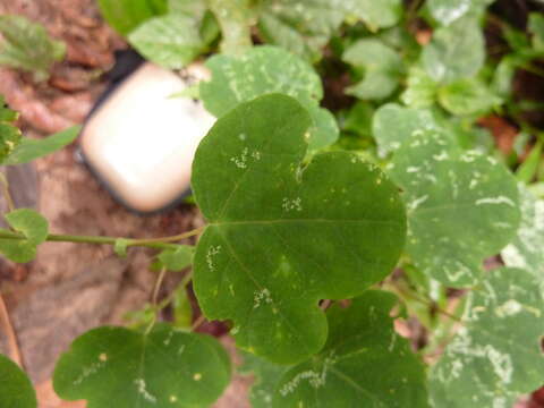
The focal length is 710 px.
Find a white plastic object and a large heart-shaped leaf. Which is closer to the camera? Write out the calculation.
White plastic object: at (146, 137), depth ≈ 24.3 cm
Large heart-shaped leaf: at (286, 228), depth ≈ 15.8 cm
Compare the depths: 15.8 < 24.3
Answer: large heart-shaped leaf
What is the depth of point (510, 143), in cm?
31.7
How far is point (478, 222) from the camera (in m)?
0.201
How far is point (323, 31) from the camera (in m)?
0.247
